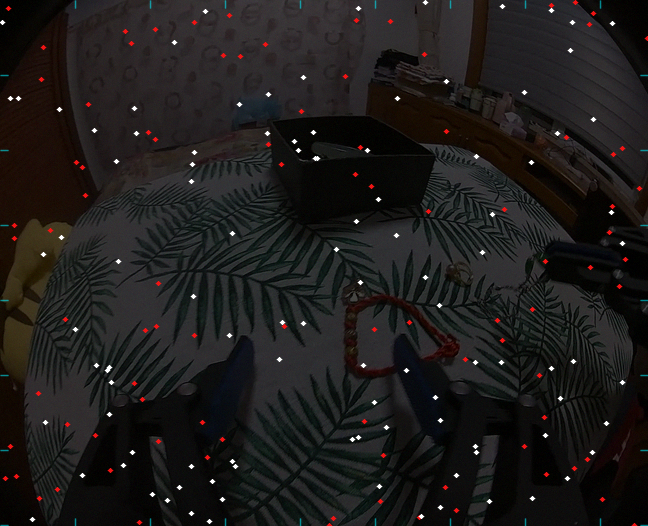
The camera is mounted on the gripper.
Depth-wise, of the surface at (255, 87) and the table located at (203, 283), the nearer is the table located at (203, 283).
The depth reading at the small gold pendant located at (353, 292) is 6.2 in.
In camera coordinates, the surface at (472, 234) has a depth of 8.3 in.
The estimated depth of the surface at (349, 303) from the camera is 6.1 in.
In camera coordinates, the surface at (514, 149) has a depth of 32.9 in.
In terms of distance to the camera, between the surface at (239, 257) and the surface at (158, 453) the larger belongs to the surface at (239, 257).
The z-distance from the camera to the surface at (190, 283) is 6.3 in.
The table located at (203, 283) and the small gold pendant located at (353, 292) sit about 4.1 in from each other.
